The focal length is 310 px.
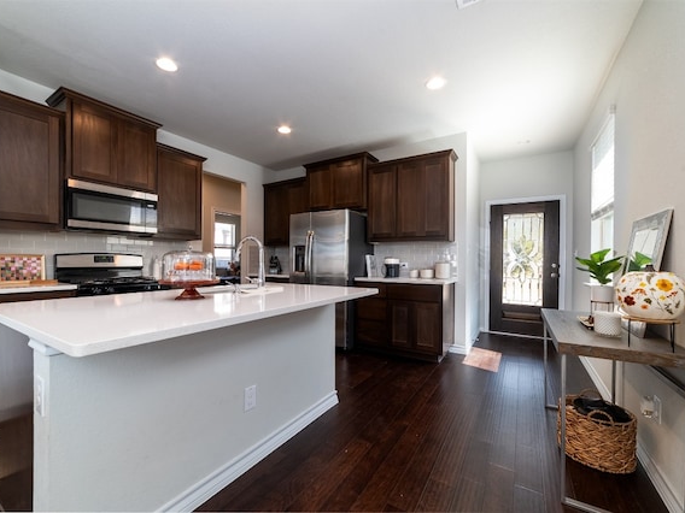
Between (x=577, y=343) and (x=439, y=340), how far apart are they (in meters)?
2.00

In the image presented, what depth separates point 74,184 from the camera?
2599mm

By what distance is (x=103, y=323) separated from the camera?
993 mm

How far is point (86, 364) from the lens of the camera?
104 centimetres

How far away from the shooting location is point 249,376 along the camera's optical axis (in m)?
1.71

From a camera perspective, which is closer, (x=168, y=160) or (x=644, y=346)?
(x=644, y=346)

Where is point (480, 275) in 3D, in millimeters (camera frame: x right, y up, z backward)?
(2159, -294, -4989)

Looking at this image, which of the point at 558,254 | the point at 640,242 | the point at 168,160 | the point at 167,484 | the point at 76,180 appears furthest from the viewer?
the point at 558,254

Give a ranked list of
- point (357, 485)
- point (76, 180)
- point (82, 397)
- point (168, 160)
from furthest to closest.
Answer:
point (168, 160), point (76, 180), point (357, 485), point (82, 397)

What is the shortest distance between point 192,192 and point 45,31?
1.86 meters

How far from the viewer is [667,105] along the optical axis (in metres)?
1.63

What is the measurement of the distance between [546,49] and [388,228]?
7.40 feet

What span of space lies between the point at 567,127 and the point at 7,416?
16.9ft

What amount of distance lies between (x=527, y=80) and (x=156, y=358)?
338 centimetres

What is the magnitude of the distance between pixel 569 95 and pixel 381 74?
1.86 metres

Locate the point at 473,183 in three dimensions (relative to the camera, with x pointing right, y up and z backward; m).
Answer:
(1.82, 1.02, -4.43)

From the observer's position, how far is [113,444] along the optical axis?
3.70 feet

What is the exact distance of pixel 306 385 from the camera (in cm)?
217

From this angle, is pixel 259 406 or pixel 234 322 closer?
pixel 234 322

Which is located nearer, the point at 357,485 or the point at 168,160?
the point at 357,485

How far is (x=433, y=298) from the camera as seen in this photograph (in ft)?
11.4

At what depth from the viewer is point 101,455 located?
1095mm

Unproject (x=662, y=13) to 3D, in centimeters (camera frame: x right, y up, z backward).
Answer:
(167, 127, -170)
